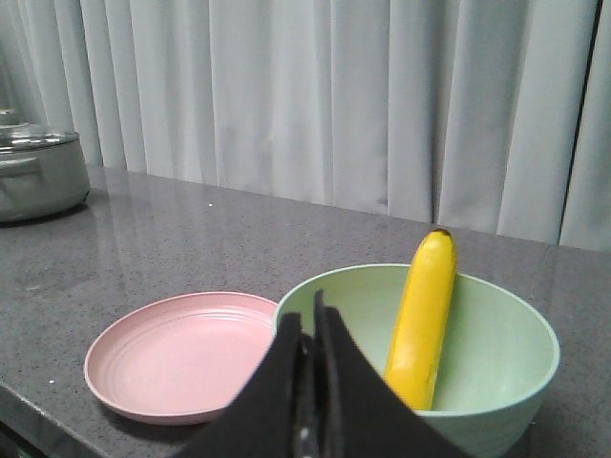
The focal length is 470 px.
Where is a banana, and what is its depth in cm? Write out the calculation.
Position in the image: (414, 355)
Endpoints: (398, 313), (446, 322)
Span in the image = √((446 - 398)² + (322 - 313)²) = 49 px
Physical span ≈ 3.8 cm
Depth = focal length × physical span / span in the image = 470 × 3.8 / 49 = 36.4 cm
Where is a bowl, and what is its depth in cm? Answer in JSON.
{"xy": [501, 348], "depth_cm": 38.0}
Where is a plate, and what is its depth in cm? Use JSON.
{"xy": [170, 364], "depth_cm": 45.6}
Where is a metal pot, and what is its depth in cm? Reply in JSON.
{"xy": [43, 172], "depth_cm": 86.8}
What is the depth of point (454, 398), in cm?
38.8
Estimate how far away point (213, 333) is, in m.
0.506
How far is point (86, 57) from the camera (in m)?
1.269
